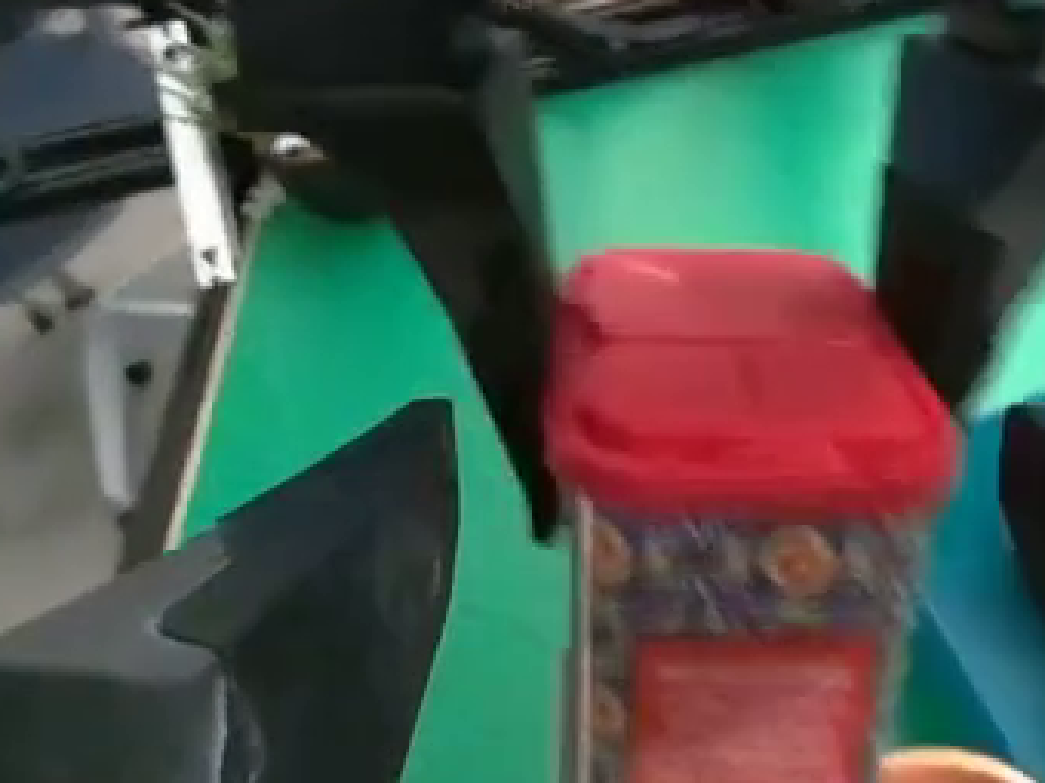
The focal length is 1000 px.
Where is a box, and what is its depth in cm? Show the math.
Pixel: (729, 520)
Endpoints: (579, 534), (926, 534)
Size in the image = 926 - 579 = 347 px
Actual size ≈ 3.9 cm
Depth = focal length × actual size / size in the image = 1000 × 3.9 / 347 = 11.2 cm
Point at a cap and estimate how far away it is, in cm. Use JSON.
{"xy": [739, 406], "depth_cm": 11.6}
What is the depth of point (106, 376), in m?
1.642
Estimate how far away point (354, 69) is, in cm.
10.8
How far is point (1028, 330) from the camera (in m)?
0.435
